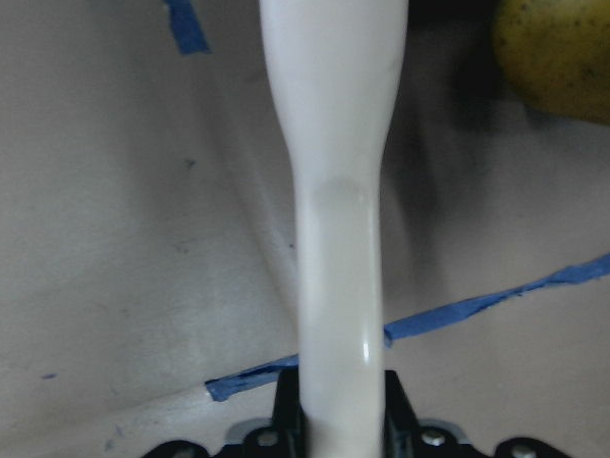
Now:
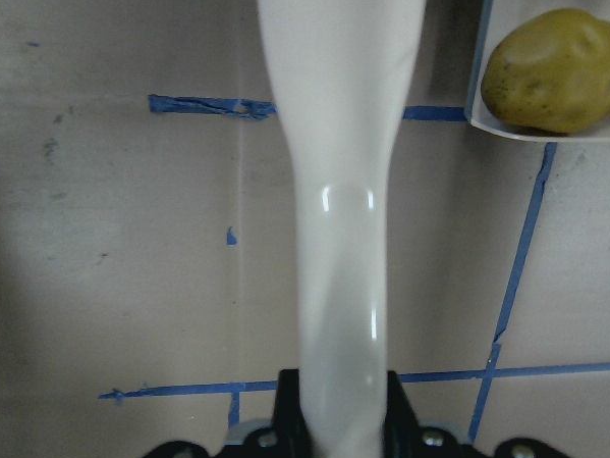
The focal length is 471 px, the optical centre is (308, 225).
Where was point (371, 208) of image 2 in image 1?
moved
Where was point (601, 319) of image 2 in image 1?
out of view
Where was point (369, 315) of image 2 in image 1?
moved
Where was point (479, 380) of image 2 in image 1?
out of view
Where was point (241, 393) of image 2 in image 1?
out of view
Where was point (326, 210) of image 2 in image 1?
moved
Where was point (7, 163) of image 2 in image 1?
out of view
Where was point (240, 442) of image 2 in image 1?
on the gripper
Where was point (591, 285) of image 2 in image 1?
out of view
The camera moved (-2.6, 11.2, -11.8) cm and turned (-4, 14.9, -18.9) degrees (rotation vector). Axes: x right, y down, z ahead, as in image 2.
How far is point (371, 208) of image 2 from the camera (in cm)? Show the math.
Same point in image 1: it moved, so can't triangulate
Depth ≈ 12.5 cm
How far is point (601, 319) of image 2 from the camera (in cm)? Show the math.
Same point in image 1: out of view, so can't triangulate
Depth ≈ 44.0 cm
